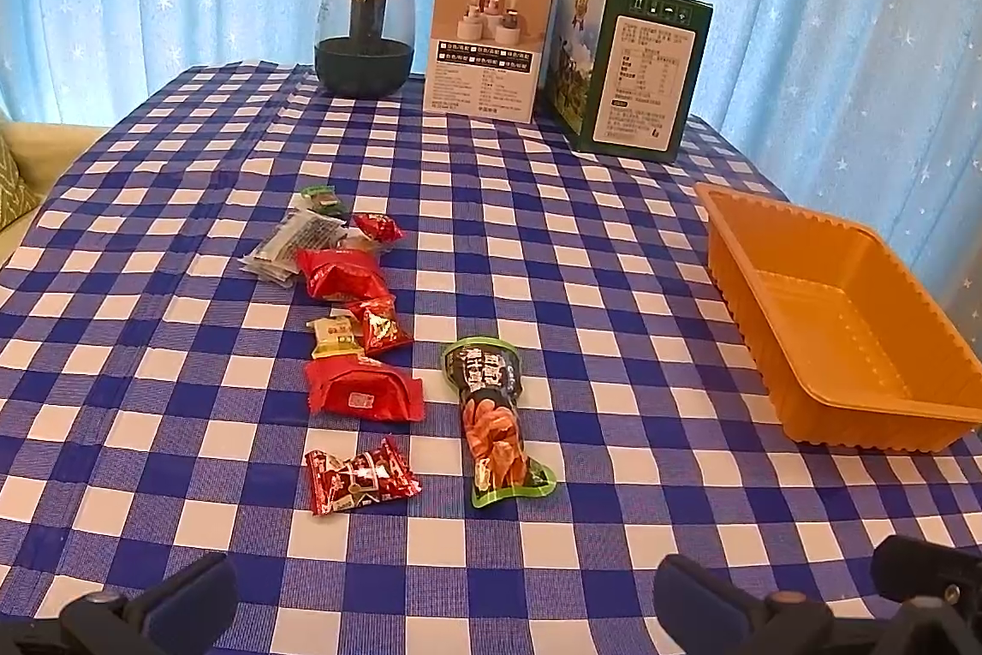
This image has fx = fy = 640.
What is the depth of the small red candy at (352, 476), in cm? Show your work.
Real span ≈ 5.1 cm
Edges: (309, 484), (409, 467)
Apparent span = sqrt((409 - 309)^2 + (484 - 467)^2) = 101 px
Depth = focal length * real span / apparent span = 640 * 5.1 / 101 = 32.3 cm
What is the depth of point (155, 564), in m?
0.276
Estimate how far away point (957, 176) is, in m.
0.842
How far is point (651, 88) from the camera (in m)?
0.627
